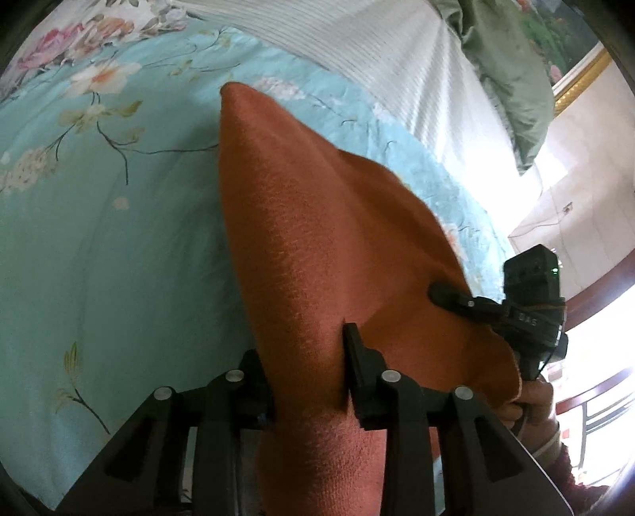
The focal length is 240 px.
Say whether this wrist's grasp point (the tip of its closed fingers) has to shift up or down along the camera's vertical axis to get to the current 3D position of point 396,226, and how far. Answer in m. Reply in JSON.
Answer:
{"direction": "up", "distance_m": 0.069}

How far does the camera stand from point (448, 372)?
152 mm

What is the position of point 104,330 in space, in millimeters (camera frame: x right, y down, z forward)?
(-102, 31, 86)

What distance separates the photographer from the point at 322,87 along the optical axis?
0.330m

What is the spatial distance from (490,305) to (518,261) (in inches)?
4.25

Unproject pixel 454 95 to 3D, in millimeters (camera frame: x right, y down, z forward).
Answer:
(323, -389, 390)

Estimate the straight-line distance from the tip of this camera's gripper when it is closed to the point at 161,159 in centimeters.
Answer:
16.1

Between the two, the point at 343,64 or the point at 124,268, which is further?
the point at 343,64

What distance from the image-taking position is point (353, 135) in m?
0.327

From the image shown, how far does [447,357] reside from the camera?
0.157 m

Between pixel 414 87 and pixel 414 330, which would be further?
pixel 414 87

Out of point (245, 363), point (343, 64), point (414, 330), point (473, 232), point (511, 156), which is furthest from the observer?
point (511, 156)

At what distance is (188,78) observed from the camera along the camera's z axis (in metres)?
0.190

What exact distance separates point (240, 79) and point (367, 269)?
0.278 meters

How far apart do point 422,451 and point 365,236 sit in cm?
14.2

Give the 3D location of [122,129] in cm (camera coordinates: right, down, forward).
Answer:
(-15.5, -11.2, 13.2)

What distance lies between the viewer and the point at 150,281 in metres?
0.111

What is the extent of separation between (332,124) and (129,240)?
30.1 centimetres

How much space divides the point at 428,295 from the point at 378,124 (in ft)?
1.165

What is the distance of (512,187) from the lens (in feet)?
2.065

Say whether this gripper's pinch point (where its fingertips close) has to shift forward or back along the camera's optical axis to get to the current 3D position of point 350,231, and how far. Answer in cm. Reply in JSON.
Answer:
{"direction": "forward", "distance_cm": 2.9}

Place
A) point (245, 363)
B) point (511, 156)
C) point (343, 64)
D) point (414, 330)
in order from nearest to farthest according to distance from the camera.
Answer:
point (245, 363), point (414, 330), point (343, 64), point (511, 156)

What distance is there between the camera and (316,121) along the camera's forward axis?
289 millimetres

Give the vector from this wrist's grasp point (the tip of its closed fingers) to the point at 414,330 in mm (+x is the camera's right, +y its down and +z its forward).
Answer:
(70, 9, 22)

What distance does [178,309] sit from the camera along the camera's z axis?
0.114 m

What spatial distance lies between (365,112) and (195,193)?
36.7cm

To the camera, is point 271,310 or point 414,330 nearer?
point 271,310
